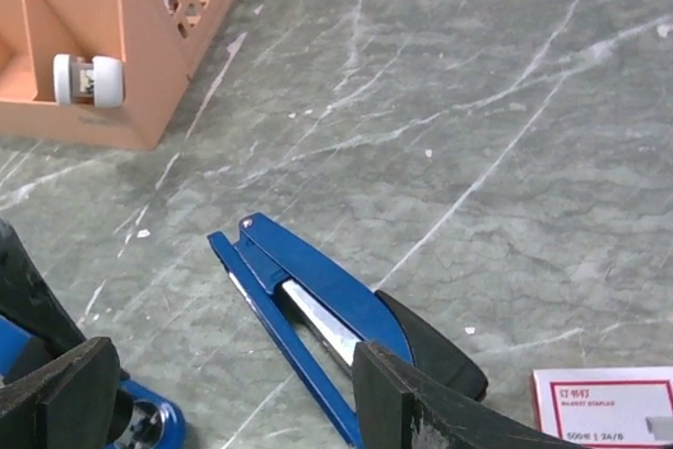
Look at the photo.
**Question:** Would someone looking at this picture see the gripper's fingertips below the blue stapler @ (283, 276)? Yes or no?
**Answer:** Yes

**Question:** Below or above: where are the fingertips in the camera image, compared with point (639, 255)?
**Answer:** Below

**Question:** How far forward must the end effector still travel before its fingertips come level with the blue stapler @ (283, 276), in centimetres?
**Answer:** 9.9

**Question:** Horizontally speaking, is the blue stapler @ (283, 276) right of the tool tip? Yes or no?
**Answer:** Yes

